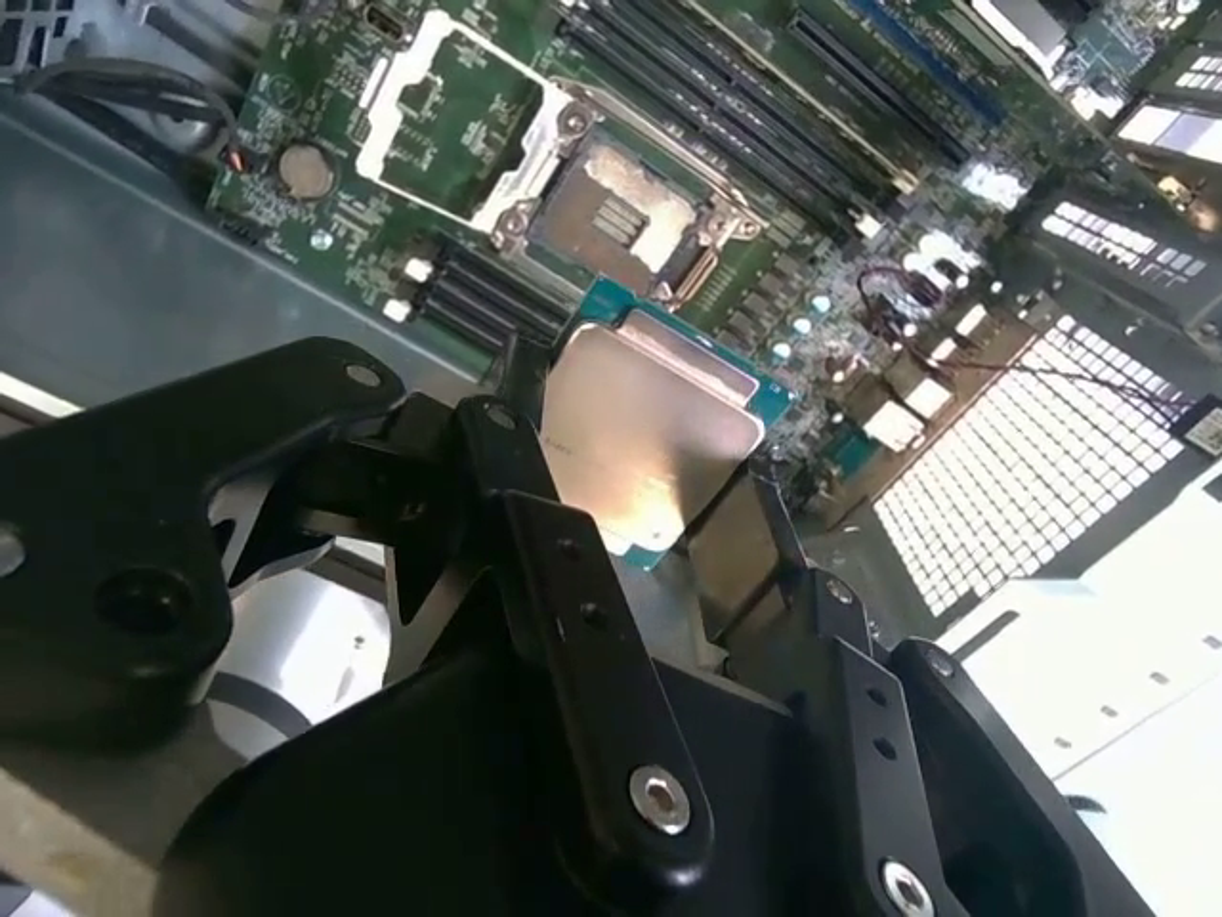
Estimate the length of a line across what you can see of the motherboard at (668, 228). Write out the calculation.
Physical size ≈ 32.5 cm
Edge pixels: (231, 228), (1005, 228)
Apparent size = 1005 - 231 = 774 px
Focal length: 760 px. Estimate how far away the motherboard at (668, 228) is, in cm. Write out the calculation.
Distance from the camera = focal length * physical size / apparent size = 760 * 32.5 / 774 = 31.9 cm
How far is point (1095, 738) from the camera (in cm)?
53.9
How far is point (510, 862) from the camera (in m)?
0.061
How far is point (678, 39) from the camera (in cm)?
27.7
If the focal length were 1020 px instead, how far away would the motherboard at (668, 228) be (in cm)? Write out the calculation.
Distance from the camera = focal length * physical size / apparent size = 1020 * 32.5 / 774 = 42.8 cm
